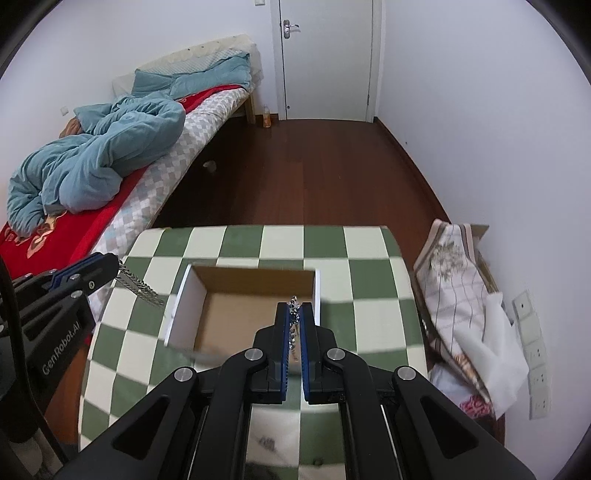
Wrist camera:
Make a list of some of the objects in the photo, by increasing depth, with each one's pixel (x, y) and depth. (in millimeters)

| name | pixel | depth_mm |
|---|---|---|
| open cardboard box | [217, 312] | 327 |
| plaid cloth | [367, 301] | 332 |
| bed | [144, 203] | 527 |
| blue blanket | [235, 69] | 1364 |
| blue pillow | [235, 70] | 1364 |
| blue pillow | [145, 83] | 1398 |
| plastic bottle | [267, 122] | 1877 |

